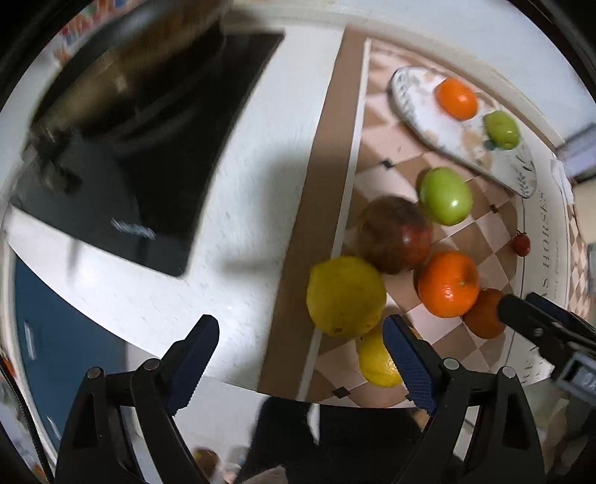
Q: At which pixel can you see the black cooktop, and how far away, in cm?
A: (156, 148), 21 centimetres
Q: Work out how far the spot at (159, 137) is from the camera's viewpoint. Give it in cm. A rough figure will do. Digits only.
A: 21
